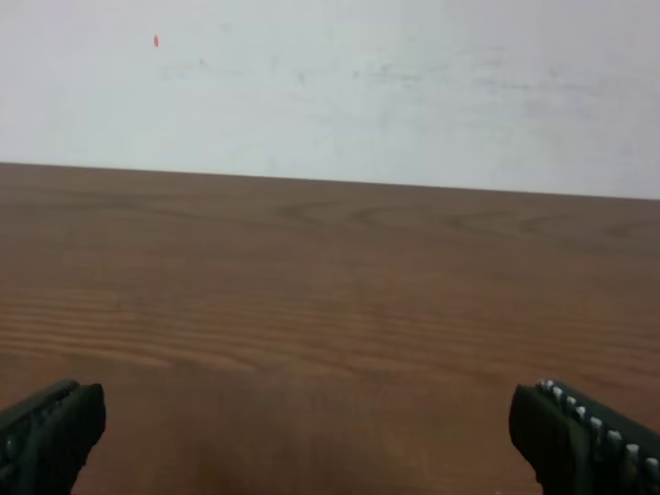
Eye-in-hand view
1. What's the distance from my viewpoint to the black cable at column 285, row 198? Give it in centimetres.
not in frame
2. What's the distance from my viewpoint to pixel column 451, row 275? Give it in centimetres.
44.3
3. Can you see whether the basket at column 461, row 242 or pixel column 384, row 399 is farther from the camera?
basket not visible
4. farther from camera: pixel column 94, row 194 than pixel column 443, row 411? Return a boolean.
true
